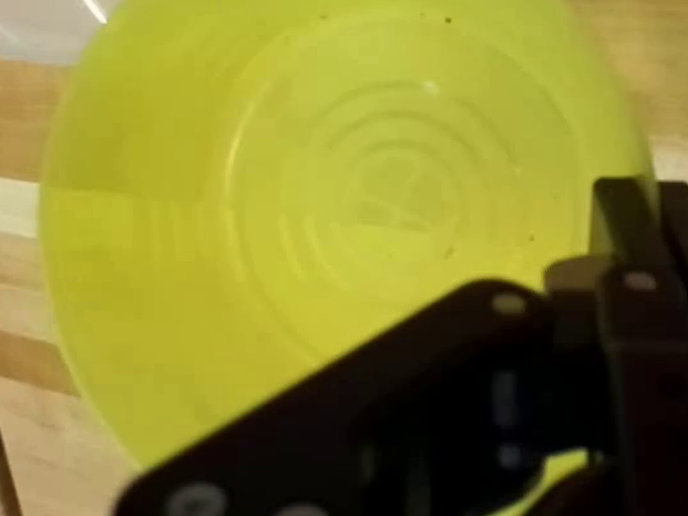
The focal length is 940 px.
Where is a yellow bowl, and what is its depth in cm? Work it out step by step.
Pixel: (342, 120)
Edge pixels: (45, 265), (573, 15)
Span in pixels = sqrt((573 - 45)^2 + (265 - 15)^2) = 584 px
Physical span: about 11.5 cm
Depth = focal length * physical span / span in pixels = 940 * 11.5 / 584 = 18.5 cm
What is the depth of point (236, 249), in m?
0.210
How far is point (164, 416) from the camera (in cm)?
19.1
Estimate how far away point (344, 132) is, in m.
0.205
